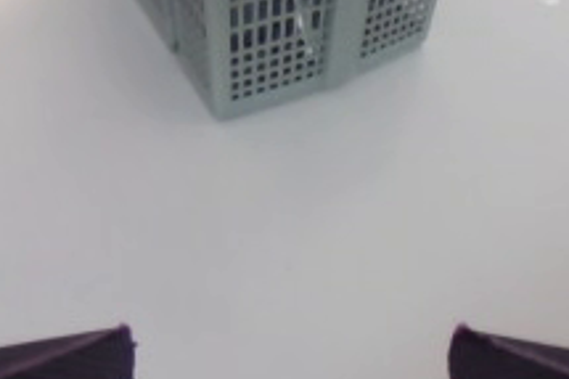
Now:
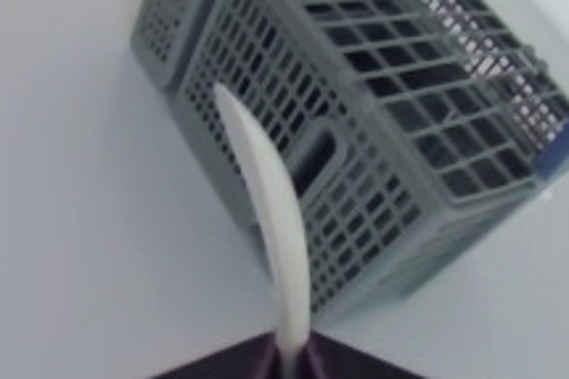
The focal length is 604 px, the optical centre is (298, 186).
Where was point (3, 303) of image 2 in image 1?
out of view
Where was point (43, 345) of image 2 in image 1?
out of view
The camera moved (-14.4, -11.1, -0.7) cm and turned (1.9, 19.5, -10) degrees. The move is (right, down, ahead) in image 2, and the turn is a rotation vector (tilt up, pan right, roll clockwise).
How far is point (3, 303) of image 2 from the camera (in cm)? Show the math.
In image 1: out of view, so can't triangulate
Depth: about 23.4 cm
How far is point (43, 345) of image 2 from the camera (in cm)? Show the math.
In image 1: out of view, so can't triangulate
Depth: about 23.3 cm
